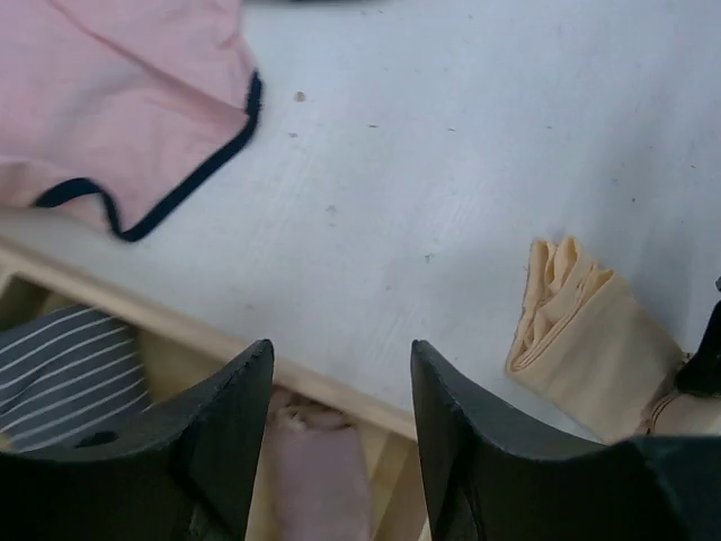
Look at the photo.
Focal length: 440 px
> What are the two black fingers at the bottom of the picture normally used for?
Gripping and picking things up.
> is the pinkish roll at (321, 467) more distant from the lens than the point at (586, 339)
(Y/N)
N
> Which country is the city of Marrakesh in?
Marrakesh is in Morocco.
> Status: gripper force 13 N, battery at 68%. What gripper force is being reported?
The reported gripper force is 13 N.
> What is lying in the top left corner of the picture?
It is a piece of pink fabric with a dark navy trim along its edge.
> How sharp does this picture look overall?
Rather soft and a bit blurry.
